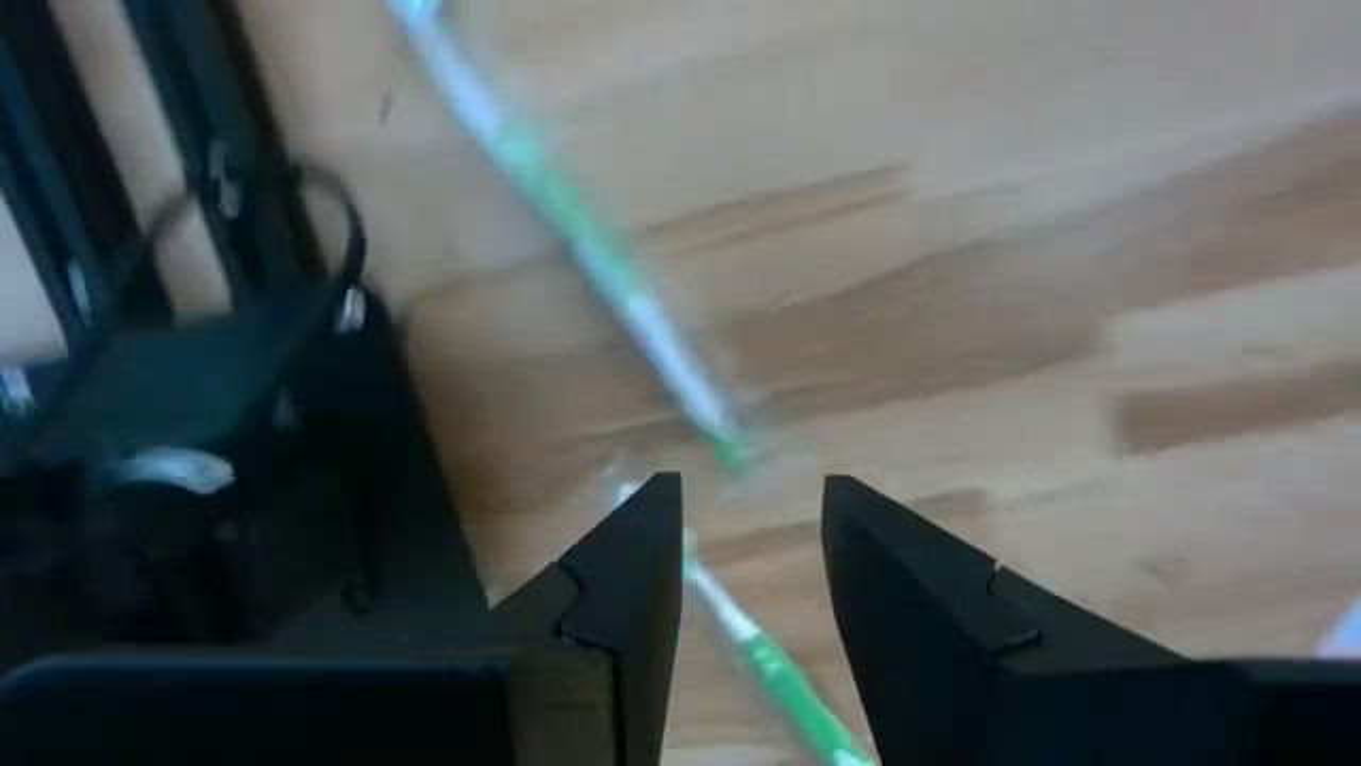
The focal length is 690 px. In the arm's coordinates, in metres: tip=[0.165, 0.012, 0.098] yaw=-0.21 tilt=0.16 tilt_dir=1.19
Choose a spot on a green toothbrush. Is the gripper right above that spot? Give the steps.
Green toothbrush: at (749, 639)
Where the gripper would land: (710, 386)
Error right in the image ≈ 0.015 m
Error up in the image ≈ -0.088 m
Image right, in the arm's axes = (cos(yaw), sin(yaw)) = (cos(-0.21), sin(-0.21)) = (0.978, -0.208)
Image up, in the arm's axes = (-sin(yaw), cos(yaw)) = (0.208, 0.978)
Move = error right × image right + error up × image up = 0.015 × (0.978, -0.208) + (-0.088) × (0.208, 0.978) = (-0.004, -0.089) m
New position = tip + move = (0.165, 0.012) + (-0.004, -0.089) = (0.161, -0.077) m
Distance to move = √((-0.004)² + (-0.089)²) = 0.089 m
Lined up (within 0.02 m)? 0.089 ≥ 0.02, so no
